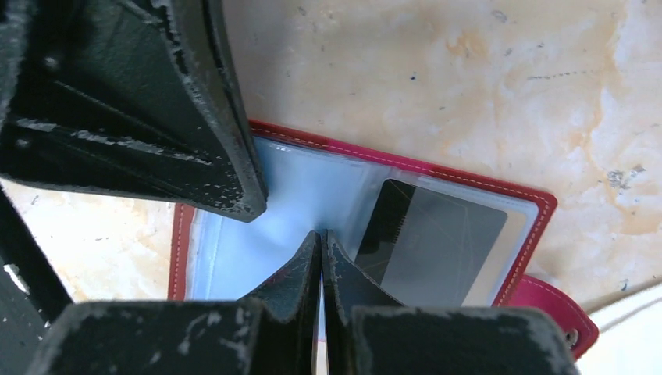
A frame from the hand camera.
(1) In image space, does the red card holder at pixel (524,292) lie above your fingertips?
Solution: no
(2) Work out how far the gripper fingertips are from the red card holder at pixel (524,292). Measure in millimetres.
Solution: 100 millimeters
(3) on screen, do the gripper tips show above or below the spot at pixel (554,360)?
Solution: above
